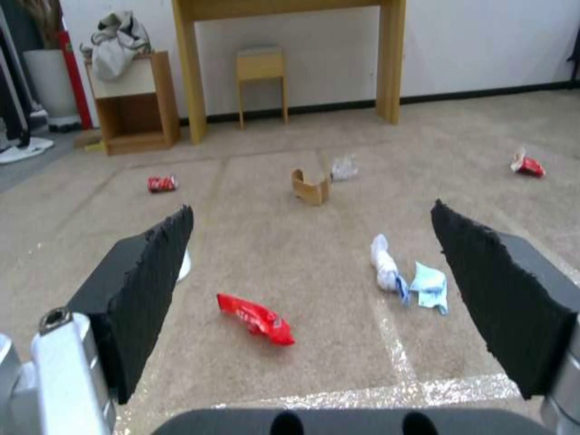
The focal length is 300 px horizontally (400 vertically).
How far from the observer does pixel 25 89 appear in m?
2.437

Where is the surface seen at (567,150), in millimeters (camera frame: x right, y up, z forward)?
(1340, 245, 1428)

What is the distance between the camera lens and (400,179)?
1.316 m

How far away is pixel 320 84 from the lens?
7.639 feet

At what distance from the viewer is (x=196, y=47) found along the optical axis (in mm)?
2094

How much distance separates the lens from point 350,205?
116.6 centimetres

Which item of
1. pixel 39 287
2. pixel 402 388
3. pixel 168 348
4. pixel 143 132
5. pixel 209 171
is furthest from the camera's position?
pixel 143 132

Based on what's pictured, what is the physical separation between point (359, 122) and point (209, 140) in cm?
104.0

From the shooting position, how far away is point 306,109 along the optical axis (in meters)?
2.384

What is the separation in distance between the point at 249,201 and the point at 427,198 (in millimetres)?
725

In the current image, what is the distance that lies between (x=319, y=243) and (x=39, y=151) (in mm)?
2178

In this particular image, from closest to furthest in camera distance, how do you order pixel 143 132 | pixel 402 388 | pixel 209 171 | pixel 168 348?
pixel 402 388, pixel 168 348, pixel 209 171, pixel 143 132

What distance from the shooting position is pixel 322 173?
1.438m

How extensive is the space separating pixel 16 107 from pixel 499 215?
3052 millimetres

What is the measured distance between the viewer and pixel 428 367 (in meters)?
0.611

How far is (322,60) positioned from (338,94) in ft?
0.755

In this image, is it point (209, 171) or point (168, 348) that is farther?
point (209, 171)

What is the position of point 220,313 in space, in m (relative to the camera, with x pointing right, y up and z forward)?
(-0.186, -0.190, 0.775)

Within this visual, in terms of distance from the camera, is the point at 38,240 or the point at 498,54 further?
the point at 498,54

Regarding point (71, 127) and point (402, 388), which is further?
point (71, 127)

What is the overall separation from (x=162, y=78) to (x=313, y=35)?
111.1 cm

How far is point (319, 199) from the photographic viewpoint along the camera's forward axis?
1174 mm

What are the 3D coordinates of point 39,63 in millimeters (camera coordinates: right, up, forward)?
(-1991, 916, 2306)
